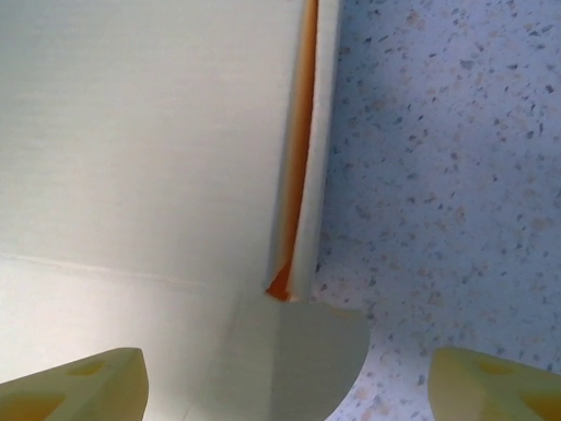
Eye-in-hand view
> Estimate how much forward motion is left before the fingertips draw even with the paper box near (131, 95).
I'd say 5.9 cm.
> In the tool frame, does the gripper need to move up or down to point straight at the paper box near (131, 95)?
The gripper should go up.
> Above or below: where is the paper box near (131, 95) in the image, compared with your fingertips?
The paper box near (131, 95) appears above the fingertips in the image.
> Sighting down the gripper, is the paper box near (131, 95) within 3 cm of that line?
no
